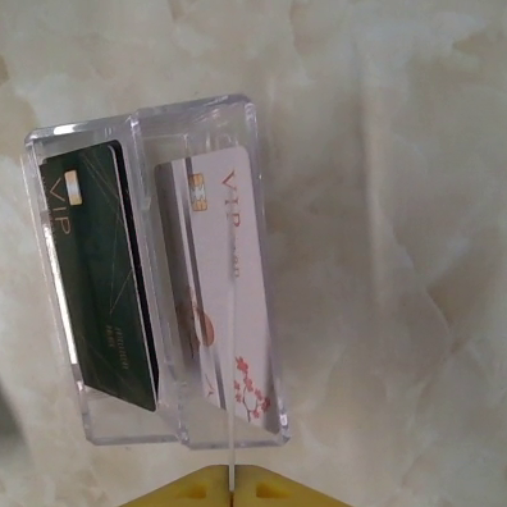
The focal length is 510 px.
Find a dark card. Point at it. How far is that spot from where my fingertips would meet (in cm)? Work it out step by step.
Where the fingertips would meet: at (234, 492), depth ≈ 9.3 cm
Dark card: at (103, 273), depth ≈ 16.7 cm
Ahead = object depth - fingertip depth = 16.7 - 9.3 = 7.4 cm
Right of the fingertips ≈ -4.3 cm
Down from the fingertips ≈ -4.5 cm
Straight-line distance = sqrt(ahead^2 + right^2 + down^2) = sqrt(7.4^2 + (-4.3)^2 + (-4.5)^2) = 9.7 cm
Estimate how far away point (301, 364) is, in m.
0.216
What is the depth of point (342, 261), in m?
0.207
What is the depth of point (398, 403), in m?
0.223
